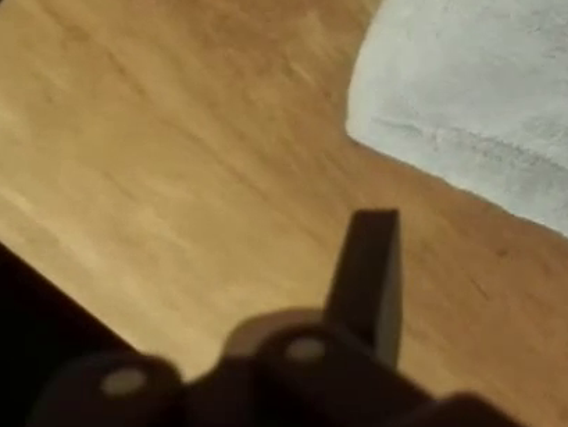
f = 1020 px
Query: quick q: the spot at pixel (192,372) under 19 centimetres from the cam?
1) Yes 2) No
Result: 2
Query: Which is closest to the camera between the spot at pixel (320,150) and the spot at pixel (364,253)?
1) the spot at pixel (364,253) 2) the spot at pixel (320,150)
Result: 1
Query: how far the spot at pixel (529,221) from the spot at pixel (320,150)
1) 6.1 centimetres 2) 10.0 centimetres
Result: 1
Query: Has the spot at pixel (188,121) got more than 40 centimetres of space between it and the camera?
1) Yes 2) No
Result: 2
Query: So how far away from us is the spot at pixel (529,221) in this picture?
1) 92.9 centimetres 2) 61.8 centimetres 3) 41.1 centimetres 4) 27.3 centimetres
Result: 4
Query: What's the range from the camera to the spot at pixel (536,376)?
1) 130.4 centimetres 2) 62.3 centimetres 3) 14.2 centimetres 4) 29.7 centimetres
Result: 4
